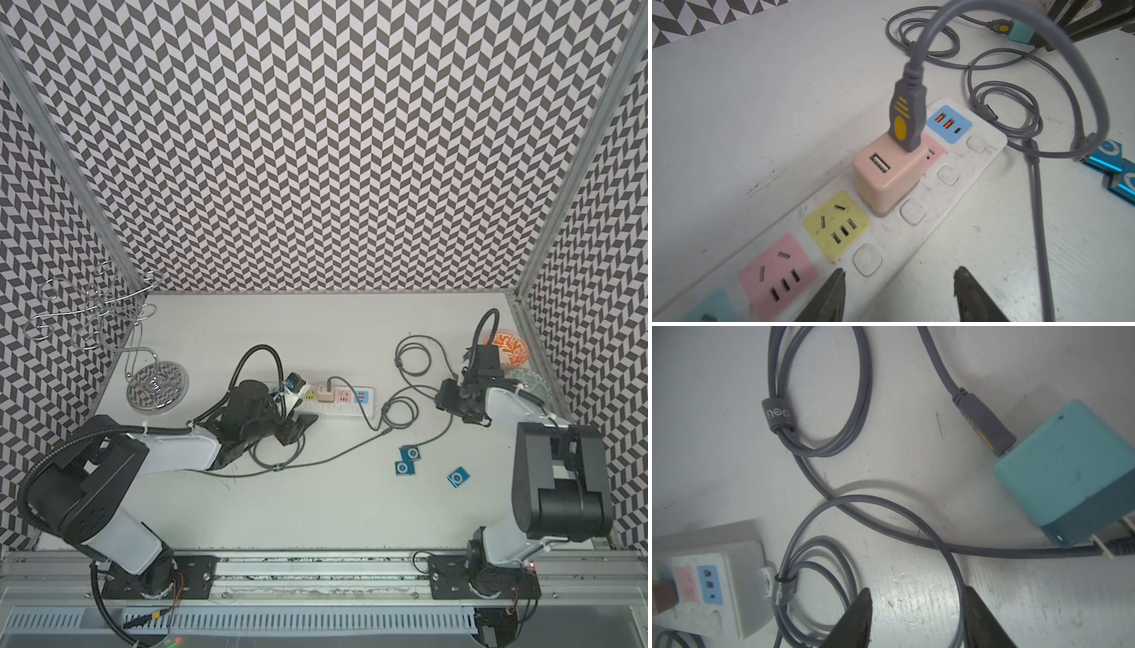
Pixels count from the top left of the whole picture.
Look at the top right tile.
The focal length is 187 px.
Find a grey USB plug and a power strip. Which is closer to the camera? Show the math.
Grey USB plug: pixel (907, 117), depth ≈ 9.0 cm
Power strip: pixel (949, 172), depth ≈ 14.7 cm
Compare the depths: 9.0 < 14.7
Answer: grey USB plug
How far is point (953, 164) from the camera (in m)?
0.151
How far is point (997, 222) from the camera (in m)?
0.167
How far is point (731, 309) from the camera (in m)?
0.100
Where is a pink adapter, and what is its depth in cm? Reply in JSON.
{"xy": [889, 175], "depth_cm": 9.9}
